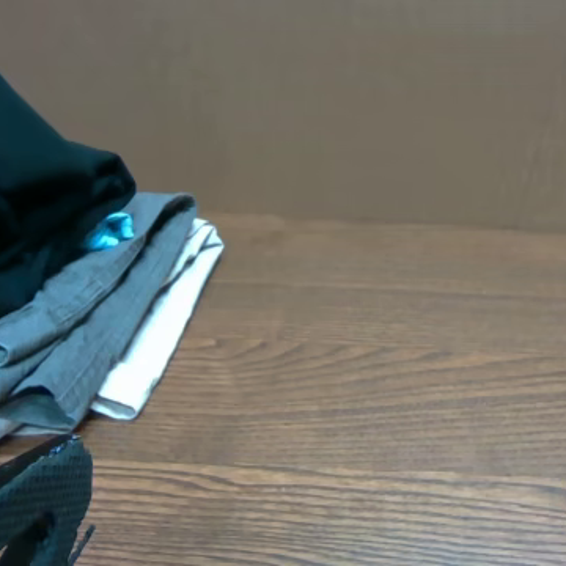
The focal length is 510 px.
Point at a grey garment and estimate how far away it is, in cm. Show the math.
Position in the image: (57, 345)
Edge pixels: (10, 317), (78, 418)
Span in pixels = sqrt((78 - 10)**2 + (418 - 317)**2) = 122 px
True span ~ 7.1 cm
Distance from the camera = focal length * true span / span in pixels = 510 * 7.1 / 122 = 29.7 cm
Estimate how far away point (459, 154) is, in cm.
57.6
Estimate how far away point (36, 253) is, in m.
0.333
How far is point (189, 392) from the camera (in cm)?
35.1
